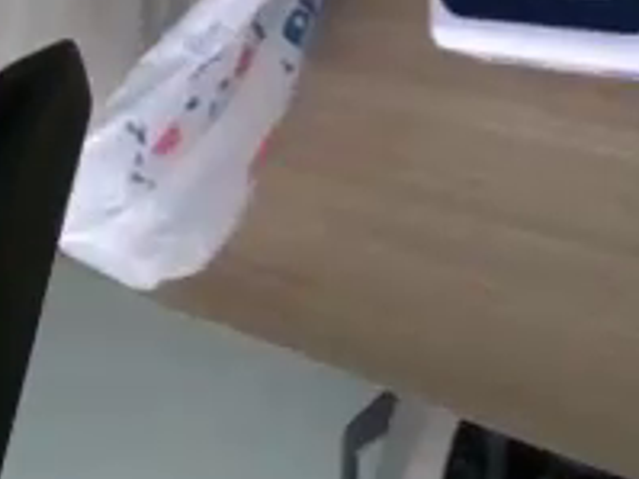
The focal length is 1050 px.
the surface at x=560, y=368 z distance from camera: 42.3 cm
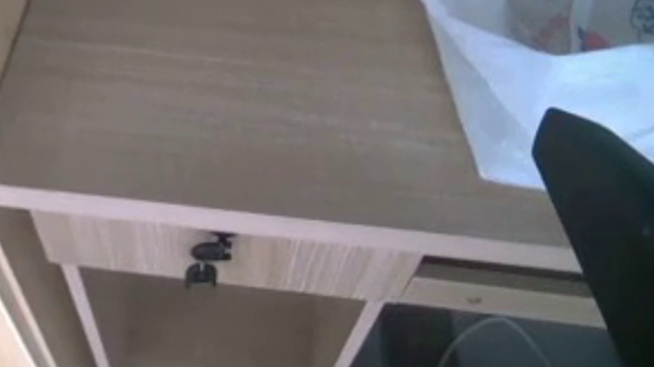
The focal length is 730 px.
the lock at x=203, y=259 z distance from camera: 51.3 cm
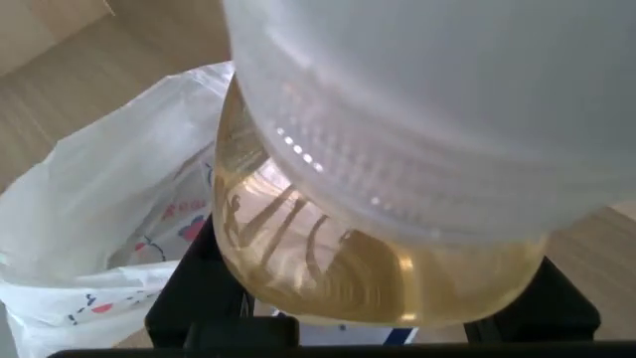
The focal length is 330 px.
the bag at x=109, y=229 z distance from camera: 33.6 cm
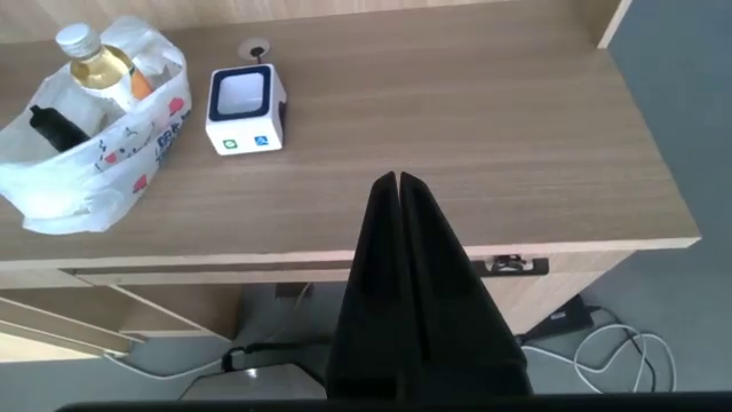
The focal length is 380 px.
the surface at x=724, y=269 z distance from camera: 112.5 cm
